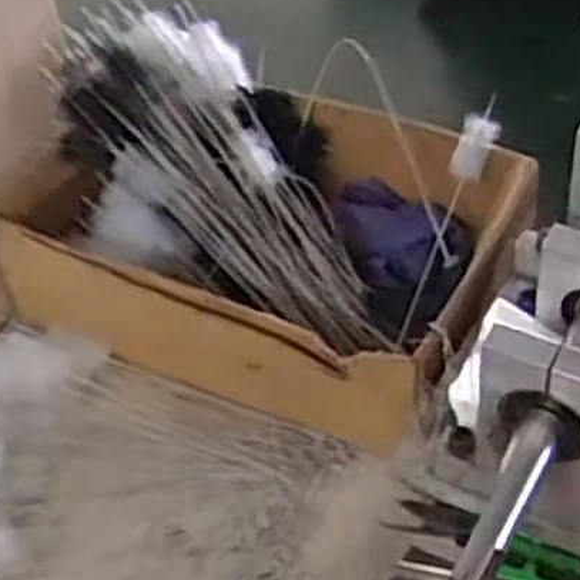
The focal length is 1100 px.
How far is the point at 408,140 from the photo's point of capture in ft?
2.229

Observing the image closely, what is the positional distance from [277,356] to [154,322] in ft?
0.271

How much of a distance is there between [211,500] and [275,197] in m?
0.184

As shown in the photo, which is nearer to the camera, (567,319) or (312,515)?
(567,319)

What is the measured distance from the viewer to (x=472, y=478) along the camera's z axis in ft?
1.643

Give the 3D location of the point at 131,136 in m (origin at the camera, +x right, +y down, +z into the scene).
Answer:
(-0.094, -0.092, 0.672)

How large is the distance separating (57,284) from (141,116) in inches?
4.45

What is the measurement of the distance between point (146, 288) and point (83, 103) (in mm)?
131

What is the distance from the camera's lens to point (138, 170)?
67.3 cm

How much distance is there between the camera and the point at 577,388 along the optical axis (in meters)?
0.425

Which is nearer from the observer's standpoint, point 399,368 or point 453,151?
point 399,368

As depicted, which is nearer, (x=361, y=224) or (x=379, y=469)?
(x=379, y=469)

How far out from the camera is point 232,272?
0.653m

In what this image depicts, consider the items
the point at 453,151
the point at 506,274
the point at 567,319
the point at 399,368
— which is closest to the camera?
the point at 567,319

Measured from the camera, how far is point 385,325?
25.36 inches

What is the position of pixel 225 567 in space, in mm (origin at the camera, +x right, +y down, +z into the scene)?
(-32, 142, 574)

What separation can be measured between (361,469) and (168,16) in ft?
1.004

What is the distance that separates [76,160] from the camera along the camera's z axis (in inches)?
27.58

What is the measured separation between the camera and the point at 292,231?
663 millimetres

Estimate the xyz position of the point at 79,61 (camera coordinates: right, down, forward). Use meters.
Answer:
(-0.130, -0.142, 0.698)

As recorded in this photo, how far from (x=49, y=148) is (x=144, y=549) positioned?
259 mm

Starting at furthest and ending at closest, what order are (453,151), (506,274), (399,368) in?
(453,151), (506,274), (399,368)

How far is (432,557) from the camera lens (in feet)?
1.706
